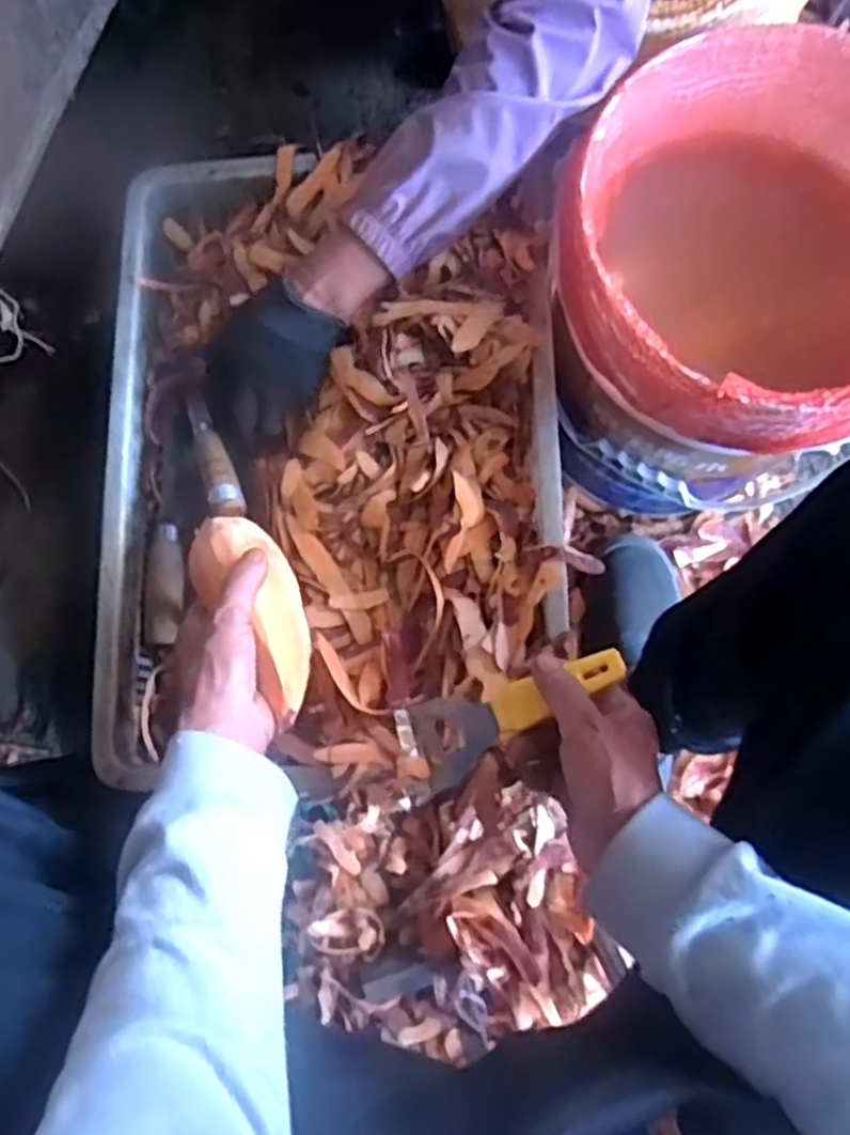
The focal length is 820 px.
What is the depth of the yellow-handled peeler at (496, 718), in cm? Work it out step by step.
Edge pixels: (398, 741), (626, 677)
True span: about 14.8 cm
Span in the image = sqrt((626 - 398)^2 + (741 - 677)^2) = 237 px
Depth = focal length * true span / span in the image = 820 * 14.8 / 237 = 51.2 cm
